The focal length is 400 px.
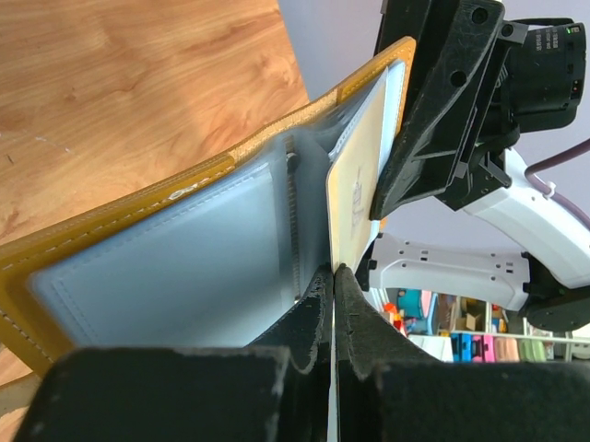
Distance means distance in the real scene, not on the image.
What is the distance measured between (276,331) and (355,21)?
0.67m

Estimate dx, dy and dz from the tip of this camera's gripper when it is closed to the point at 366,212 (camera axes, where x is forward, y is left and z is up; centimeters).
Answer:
(1.9, -1.5, 2.3)

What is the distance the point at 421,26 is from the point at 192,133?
319mm

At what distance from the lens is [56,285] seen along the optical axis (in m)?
0.08

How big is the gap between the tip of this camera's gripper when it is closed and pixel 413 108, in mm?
92

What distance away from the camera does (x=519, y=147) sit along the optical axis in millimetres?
648

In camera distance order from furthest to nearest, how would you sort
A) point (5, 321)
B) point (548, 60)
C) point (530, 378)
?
point (548, 60) > point (5, 321) > point (530, 378)

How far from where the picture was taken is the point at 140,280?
0.10m

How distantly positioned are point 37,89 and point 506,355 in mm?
4422

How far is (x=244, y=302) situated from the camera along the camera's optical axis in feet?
0.41

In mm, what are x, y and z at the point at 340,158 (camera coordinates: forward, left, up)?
(113, -13, 18)

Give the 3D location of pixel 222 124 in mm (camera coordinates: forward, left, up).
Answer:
(508, 88, 120)

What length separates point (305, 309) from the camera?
97 mm

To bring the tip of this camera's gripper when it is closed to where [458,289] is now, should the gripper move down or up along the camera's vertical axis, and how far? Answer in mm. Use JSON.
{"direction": "down", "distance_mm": 69}

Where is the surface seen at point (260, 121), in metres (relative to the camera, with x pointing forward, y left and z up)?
(0.578, 0.048, 0.143)

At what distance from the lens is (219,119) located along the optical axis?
1.654 feet

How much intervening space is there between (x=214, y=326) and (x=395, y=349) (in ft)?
0.21

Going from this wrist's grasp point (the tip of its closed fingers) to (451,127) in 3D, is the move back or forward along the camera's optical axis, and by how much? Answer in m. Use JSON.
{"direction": "forward", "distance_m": 0.061}

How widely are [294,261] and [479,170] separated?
246 mm

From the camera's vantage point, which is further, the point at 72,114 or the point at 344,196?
the point at 72,114

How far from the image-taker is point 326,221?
0.13 metres

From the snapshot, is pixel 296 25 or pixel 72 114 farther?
pixel 296 25

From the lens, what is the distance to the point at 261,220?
114mm

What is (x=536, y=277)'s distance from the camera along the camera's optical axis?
1.465 feet

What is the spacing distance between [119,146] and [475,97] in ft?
1.02

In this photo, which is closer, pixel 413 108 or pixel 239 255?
pixel 239 255

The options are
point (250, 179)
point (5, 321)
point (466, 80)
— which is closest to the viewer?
point (5, 321)
